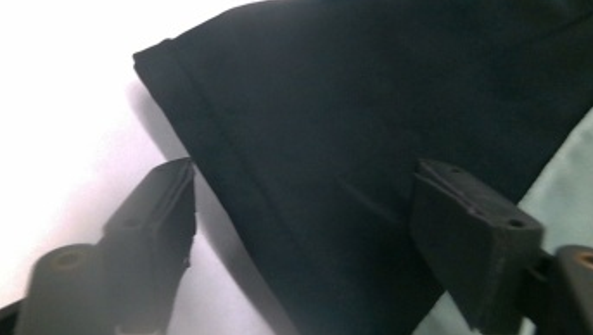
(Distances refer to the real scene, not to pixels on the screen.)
Operator: how far is it point (x=230, y=292) to point (x=201, y=211)
Robot: 2.7 cm.
Operator: Compute the depth of point (x=201, y=211) in camera coordinates.
Robot: 11.1 cm.
Operator: What is the direct line distance between point (x=519, y=104) and point (x=80, y=120)?
Robot: 14.9 cm.
Operator: Need the camera-distance difference: point (x=80, y=120) minus point (x=512, y=265).
Robot: 6.4 cm.
Operator: how far between point (x=267, y=273) and point (x=234, y=16)
Robot: 8.8 cm.
Operator: In this picture, how far from the camera is point (x=519, y=104)?
Robot: 11.9 cm.
